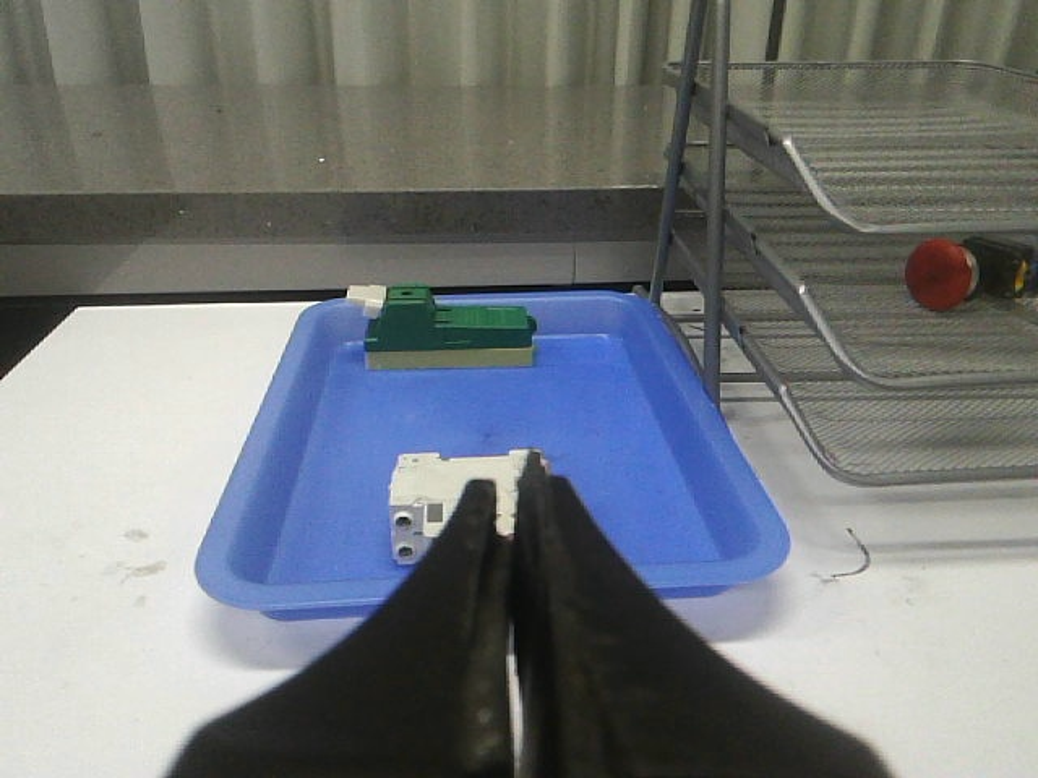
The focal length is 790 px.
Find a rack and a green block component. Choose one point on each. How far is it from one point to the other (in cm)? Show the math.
Rack: pixel (860, 161), depth: about 46.2 cm
Green block component: pixel (416, 333), depth: about 54.9 cm
Offset in the image plane: about 28.5 cm
Depth offset = 54.9 - 46.2 = 8.7 cm
Distance = sqrt(offset in the image plane^2 + depth offset^2) = sqrt(28.5^2 + 8.7^2) = 29.8 cm
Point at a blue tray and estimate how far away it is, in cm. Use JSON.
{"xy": [610, 401], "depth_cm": 51.7}
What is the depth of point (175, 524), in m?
0.406
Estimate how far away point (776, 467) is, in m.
0.456
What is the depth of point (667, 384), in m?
0.492
